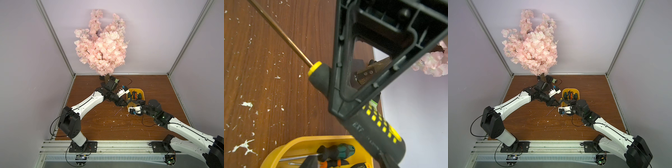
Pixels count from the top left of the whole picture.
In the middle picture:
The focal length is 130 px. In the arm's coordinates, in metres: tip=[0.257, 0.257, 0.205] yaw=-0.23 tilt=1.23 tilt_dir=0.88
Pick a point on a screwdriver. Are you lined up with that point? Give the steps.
Screwdriver: pixel (373, 132)
Going straight down, the gripper lands at: (344, 162)
Offset right in the image: about 0.005 m
Offset up in the image: about 0.018 m
Image right, in the arm's axes = (cos(yaw), sin(yaw)) = (cos(-0.23), sin(-0.23)) = (0.974, -0.228)
Image up, in the arm's axes = (-sin(yaw), cos(yaw)) = (0.228, 0.974)
Move = offset right * image right + offset up * image up = 0.005 * (0.974, -0.228) + 0.018 * (0.228, 0.974) = (0.009, 0.016) m
New position = tip + move = (0.257, 0.257) + (0.009, 0.016) = (0.266, 0.273) m
Distance to move = sqrt(0.009^2 + 0.016^2) = 0.018 m
Lined up (within 0.02 m)? 0.018 < 0.02, so yes
